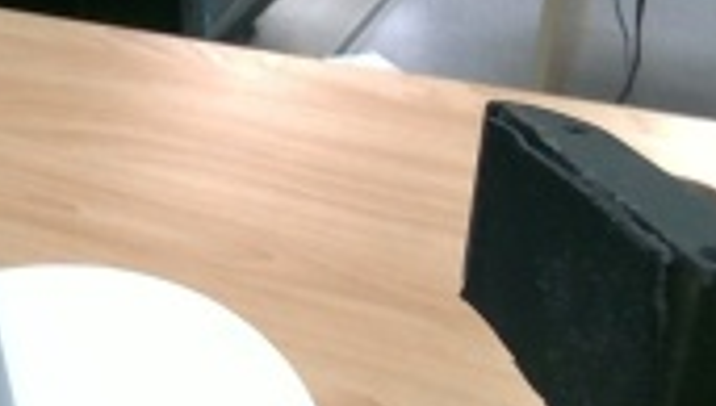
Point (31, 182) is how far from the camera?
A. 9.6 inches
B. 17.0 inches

B

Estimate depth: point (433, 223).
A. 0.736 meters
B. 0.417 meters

B

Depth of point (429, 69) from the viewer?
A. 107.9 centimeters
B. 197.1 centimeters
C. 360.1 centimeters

B

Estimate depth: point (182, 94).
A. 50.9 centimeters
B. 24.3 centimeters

A

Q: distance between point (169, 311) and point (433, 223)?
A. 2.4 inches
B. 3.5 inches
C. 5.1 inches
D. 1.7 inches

C

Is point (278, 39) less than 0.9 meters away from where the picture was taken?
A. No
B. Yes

A

